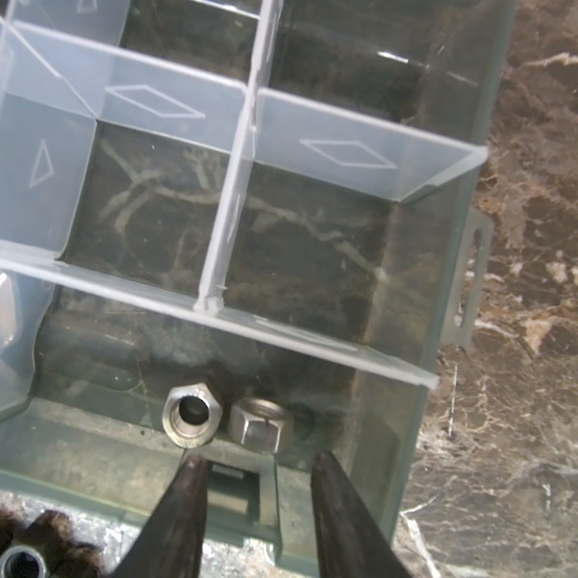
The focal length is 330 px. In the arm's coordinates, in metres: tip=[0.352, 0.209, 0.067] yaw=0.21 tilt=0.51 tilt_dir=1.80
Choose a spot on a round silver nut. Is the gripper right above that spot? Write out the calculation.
Round silver nut: at (258, 420)
Spot straight below the gripper: (257, 431)
Offset right in the picture ≈ 0.000 m
Offset up in the picture ≈ 0.004 m
Picture right, in the arm's axes = (cos(yaw), sin(yaw)) = (cos(0.21), sin(0.21)) = (0.978, 0.208)
Picture up, in the arm's axes = (-sin(yaw), cos(yaw)) = (-0.208, 0.978)
Move = offset right × picture right + offset up × picture up = 0.000 × (0.978, 0.208) + 0.004 × (-0.208, 0.978) = (-0.001, 0.004) m
New position = tip + move = (0.352, 0.209) + (-0.001, 0.004) = (0.351, 0.213) m
Length of the move = √((-0.001)² + 0.004²) = 0.004 m
Lined up (within 0.02 m)? 0.004 < 0.02, so yes
